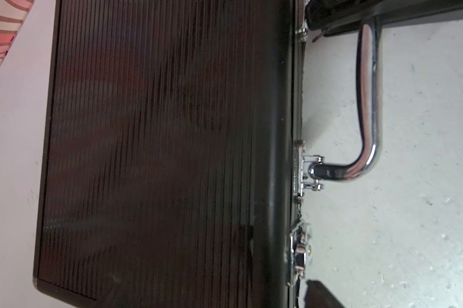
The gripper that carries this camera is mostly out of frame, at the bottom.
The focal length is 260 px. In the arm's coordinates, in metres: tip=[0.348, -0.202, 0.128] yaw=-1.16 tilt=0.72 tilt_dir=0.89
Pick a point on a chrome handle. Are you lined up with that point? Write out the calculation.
Chrome handle: at (323, 171)
Going straight down, the gripper lands at: (240, 271)
Error right in the picture ≈ 0.043 m
Error up in the picture ≈ 0.048 m
Picture right, in the arm's axes = (cos(yaw), sin(yaw)) = (cos(-1.16), sin(-1.16)) = (0.399, -0.917)
Picture up, in the arm's axes = (-sin(yaw), cos(yaw)) = (0.917, 0.399)
Move = error right × picture right + error up × picture up = 0.043 × (0.399, -0.917) + 0.048 × (0.917, 0.399) = (0.061, -0.020) m
Target = tip + move = (0.348, -0.202) + (0.061, -0.020) = (0.409, -0.222) m
Length of the move = √(0.061² + (-0.020)²) = 0.064 m
Lined up (within 0.02 m)? 0.064 ≥ 0.02, so no
